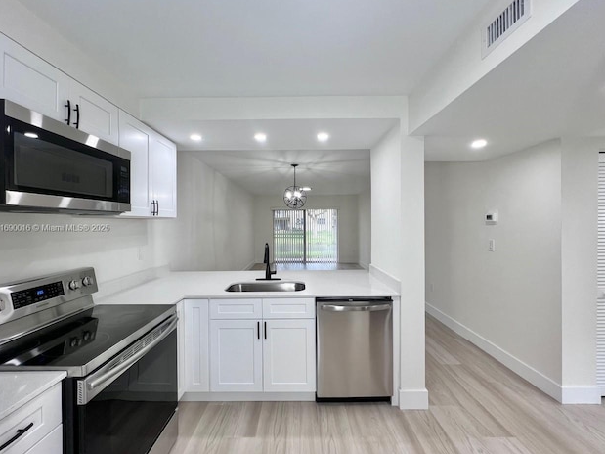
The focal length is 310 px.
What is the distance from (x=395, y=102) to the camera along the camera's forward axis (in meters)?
2.51

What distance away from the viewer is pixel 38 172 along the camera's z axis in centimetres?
132

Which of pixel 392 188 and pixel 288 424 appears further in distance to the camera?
pixel 392 188

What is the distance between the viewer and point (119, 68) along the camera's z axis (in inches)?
81.7

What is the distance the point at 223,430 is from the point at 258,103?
2.45m

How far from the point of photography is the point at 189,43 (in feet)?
5.82

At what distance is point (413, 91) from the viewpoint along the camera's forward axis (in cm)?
239

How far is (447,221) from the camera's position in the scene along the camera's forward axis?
14.3 feet

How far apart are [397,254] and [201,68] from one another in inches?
78.7

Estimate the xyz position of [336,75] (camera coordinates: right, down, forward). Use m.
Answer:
(0.23, -1.04, 2.17)

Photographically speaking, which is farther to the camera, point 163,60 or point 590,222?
point 590,222

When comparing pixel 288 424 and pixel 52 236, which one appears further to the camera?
pixel 288 424

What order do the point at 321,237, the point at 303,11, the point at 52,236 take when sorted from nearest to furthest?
the point at 303,11 → the point at 52,236 → the point at 321,237

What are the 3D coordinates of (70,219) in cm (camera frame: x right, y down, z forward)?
(-149, -5, 202)

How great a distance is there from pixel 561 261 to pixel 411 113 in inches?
69.3

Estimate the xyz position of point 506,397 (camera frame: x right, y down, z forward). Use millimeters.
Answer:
(1722, 1439, 2650)

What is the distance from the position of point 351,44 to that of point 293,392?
8.33 ft

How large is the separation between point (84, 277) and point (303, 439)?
5.89 ft

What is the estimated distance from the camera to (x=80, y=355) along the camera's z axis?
1305 millimetres

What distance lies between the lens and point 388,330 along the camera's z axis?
2.51m

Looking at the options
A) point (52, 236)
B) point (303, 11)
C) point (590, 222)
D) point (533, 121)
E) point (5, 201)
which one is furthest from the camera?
point (590, 222)

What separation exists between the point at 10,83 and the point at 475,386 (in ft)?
12.3

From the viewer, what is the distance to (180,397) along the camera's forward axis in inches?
95.0
